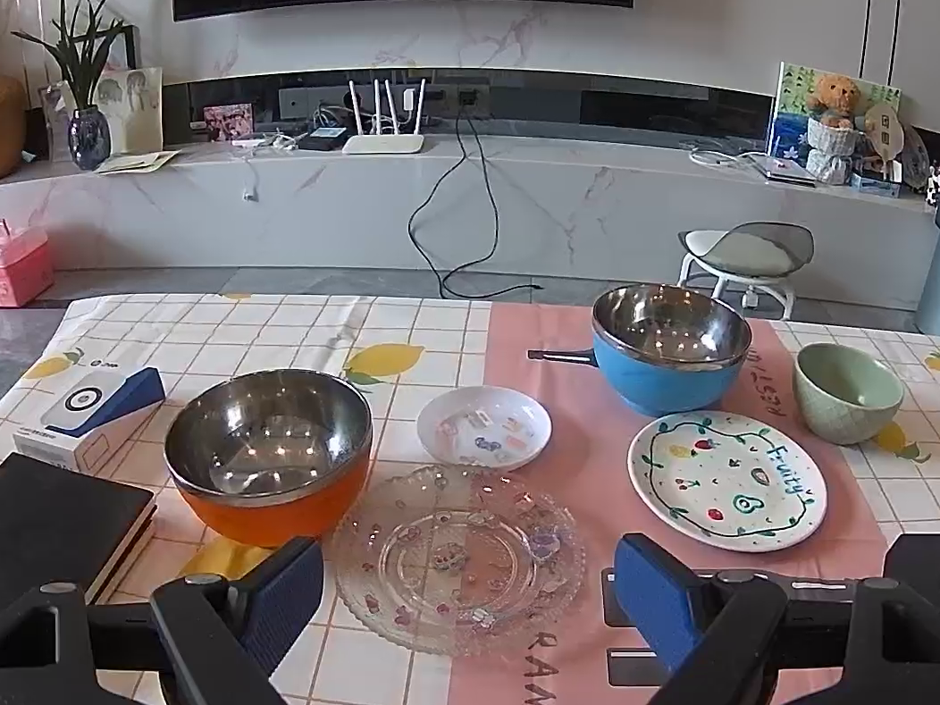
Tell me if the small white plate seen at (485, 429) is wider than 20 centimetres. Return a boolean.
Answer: false
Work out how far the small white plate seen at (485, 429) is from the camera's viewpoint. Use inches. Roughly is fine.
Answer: 19 inches
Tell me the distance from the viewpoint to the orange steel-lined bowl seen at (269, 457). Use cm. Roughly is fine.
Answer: 39 centimetres
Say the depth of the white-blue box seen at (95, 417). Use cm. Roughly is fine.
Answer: 44 centimetres
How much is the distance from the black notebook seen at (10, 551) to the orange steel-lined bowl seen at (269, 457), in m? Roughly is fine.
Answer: 0.18 metres
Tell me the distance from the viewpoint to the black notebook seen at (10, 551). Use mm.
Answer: 333 millimetres
